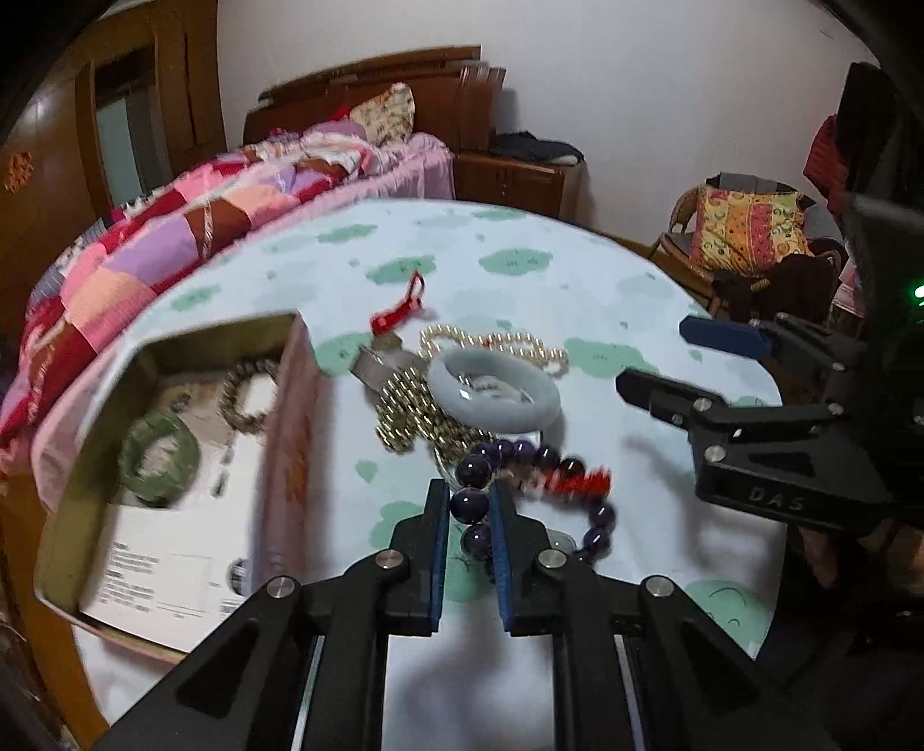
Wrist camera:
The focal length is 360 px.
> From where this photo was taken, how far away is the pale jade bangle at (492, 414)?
0.16 m
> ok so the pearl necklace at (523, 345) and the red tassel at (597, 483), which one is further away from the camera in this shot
the pearl necklace
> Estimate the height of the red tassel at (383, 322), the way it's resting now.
0.02 m
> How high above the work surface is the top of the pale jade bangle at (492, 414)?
0.03 m
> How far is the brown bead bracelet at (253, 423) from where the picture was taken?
0.18 m
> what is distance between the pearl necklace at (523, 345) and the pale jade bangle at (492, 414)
0.09 m
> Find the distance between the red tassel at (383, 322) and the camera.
0.25 m
